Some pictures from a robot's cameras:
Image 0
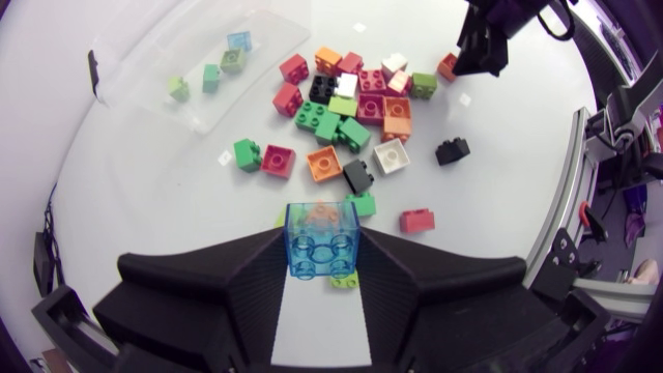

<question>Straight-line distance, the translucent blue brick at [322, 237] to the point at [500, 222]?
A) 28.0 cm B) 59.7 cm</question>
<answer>A) 28.0 cm</answer>
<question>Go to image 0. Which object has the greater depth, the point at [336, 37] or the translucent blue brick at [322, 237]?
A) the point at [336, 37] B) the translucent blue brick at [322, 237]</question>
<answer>A) the point at [336, 37]</answer>
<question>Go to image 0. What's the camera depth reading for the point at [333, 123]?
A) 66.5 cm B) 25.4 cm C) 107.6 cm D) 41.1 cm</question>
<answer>B) 25.4 cm</answer>
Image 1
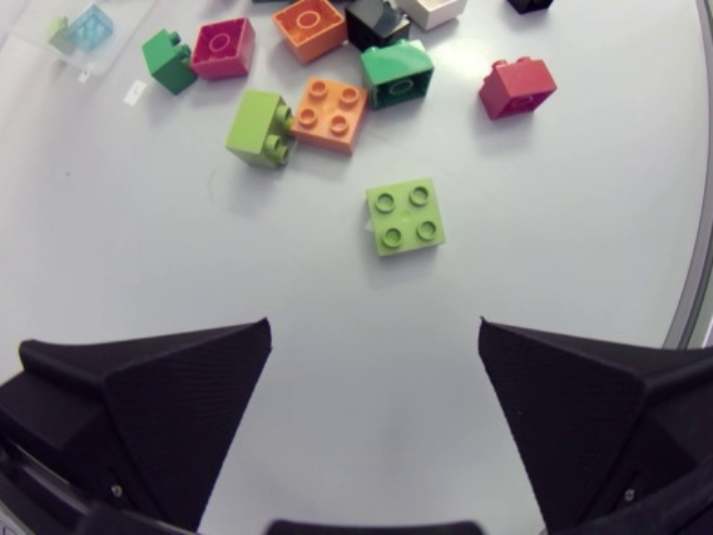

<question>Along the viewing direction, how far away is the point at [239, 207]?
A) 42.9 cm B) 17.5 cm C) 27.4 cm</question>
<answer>B) 17.5 cm</answer>
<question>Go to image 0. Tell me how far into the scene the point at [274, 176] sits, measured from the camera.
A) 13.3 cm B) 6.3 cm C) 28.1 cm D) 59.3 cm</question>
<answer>C) 28.1 cm</answer>
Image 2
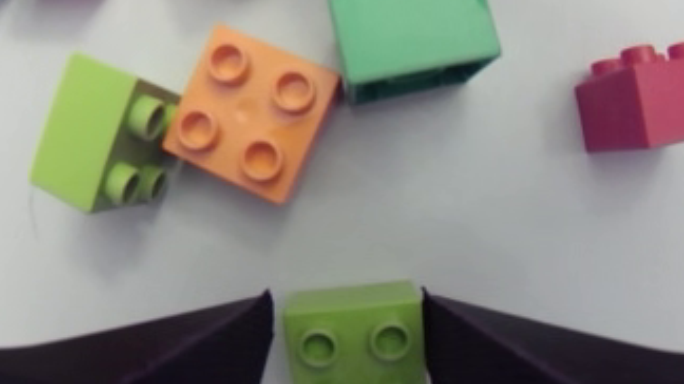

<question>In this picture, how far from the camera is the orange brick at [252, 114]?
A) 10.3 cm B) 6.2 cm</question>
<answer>A) 10.3 cm</answer>
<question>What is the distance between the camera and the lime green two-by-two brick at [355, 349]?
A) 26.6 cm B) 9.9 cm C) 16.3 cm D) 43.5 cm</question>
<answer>B) 9.9 cm</answer>
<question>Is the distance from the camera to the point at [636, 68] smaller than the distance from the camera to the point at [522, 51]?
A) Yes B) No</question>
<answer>A) Yes</answer>
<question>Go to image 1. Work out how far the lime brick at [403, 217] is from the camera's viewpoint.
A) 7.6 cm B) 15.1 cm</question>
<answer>B) 15.1 cm</answer>
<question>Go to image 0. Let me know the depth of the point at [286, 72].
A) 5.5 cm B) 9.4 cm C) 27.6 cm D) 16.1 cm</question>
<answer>C) 27.6 cm</answer>
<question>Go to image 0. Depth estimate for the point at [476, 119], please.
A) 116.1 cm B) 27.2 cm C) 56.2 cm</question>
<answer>B) 27.2 cm</answer>
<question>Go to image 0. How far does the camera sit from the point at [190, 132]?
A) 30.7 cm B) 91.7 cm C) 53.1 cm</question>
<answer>A) 30.7 cm</answer>
